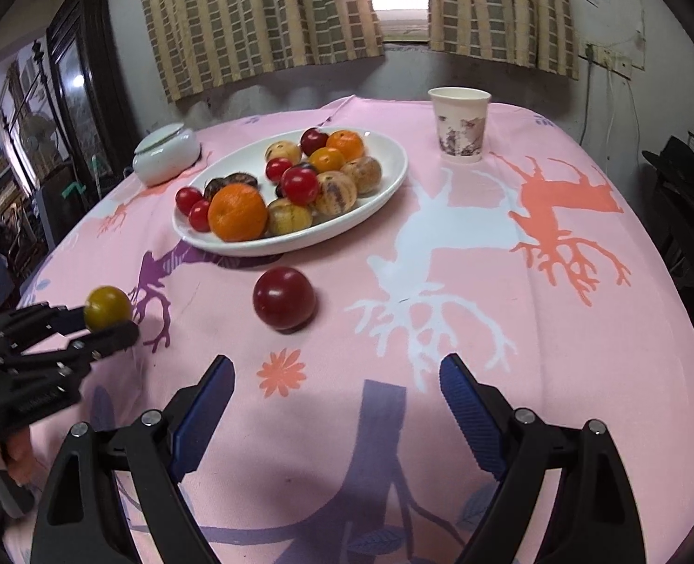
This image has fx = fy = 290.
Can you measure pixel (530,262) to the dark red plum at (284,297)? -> ~0.173 m
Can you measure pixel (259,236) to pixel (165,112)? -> ~1.395 m
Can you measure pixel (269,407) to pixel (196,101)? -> ~1.344 m
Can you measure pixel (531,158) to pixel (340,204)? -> ~0.264 m
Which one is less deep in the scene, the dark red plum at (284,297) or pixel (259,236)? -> The nearer one is the dark red plum at (284,297).
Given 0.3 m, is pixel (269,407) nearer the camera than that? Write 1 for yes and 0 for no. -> 1
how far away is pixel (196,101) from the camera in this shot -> It's about 0.956 m away.
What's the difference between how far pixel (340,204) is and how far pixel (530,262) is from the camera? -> The gap is 0.051 m.
